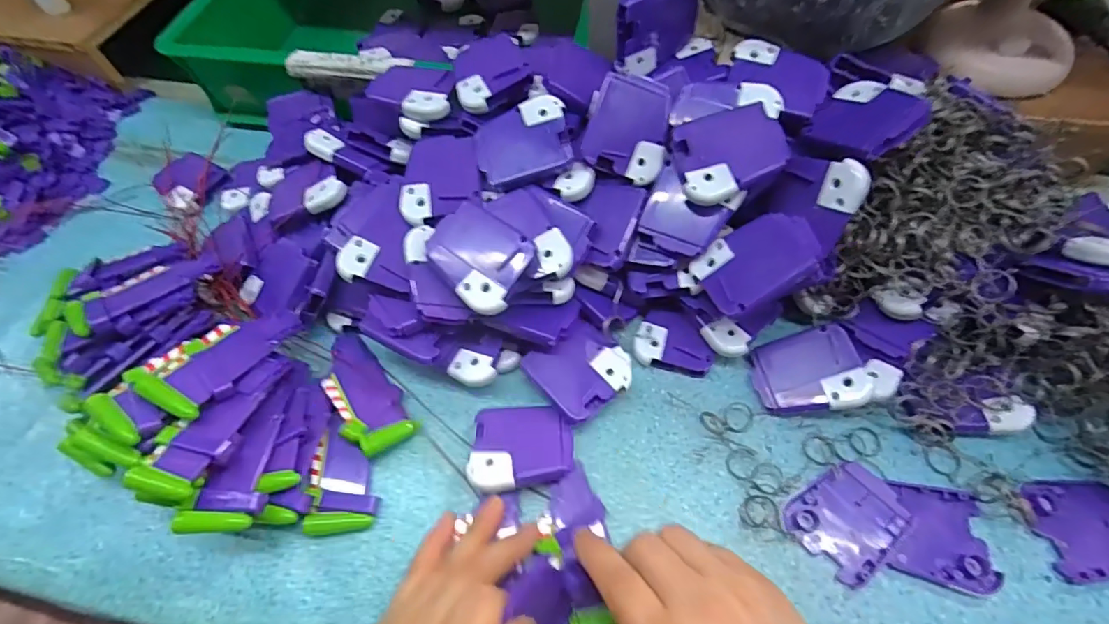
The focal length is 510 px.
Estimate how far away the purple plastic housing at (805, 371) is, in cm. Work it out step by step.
Opposite edges: (751, 379), (871, 379)
True span ≈ 7.5 cm
Span in pixels = 871 - 751 = 120 px
Distance from the camera = focal length · true span / span in pixels = 510 · 7.5 / 120 = 31.9 cm
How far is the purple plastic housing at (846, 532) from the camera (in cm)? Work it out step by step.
Opposite edges: (805, 487), (884, 561)
True span ≈ 6.2 cm
Span in pixels = √((884 - 805)² + (561 - 487)²) = 108 px
Distance from the camera = focal length · true span / span in pixels = 510 · 6.2 / 108 = 29.3 cm
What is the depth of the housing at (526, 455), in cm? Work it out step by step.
Opposite edges: (466, 465), (574, 464)
True span ≈ 6.6 cm
Span in pixels = √((574 - 466)² + (465 - 464)²) = 108 px
Distance from the camera = focal length · true span / span in pixels = 510 · 6.6 / 108 = 31.2 cm
